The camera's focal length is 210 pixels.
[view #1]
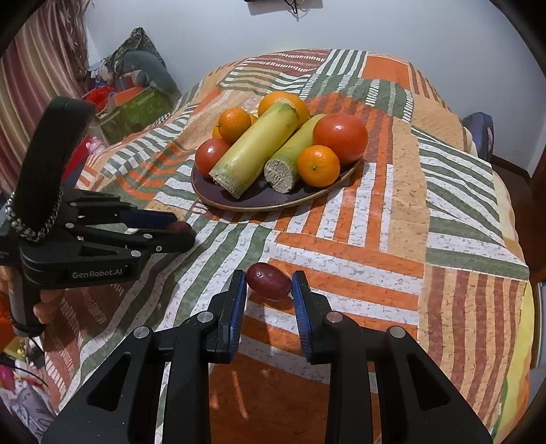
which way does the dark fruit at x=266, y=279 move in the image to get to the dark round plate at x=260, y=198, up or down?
Up.

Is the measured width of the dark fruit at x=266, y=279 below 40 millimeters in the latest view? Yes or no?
Yes.

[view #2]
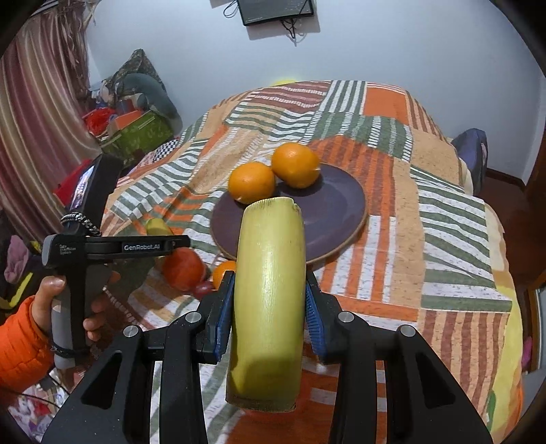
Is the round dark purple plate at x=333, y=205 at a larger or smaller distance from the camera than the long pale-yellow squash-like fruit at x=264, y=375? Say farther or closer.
Farther.

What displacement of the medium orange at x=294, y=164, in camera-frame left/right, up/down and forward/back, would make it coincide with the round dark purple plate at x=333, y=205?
Right 45 millimeters; down 51 millimeters; back 5 millimeters.

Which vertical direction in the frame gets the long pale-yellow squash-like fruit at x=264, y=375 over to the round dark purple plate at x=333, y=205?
Up.

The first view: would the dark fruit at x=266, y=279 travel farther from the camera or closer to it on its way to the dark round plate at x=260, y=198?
Farther.

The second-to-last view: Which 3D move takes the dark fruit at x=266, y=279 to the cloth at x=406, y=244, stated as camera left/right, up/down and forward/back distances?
Right 105 millimeters; up 16 millimeters; forward 19 millimeters.

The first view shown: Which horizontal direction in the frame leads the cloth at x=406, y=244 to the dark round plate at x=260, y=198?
Left.

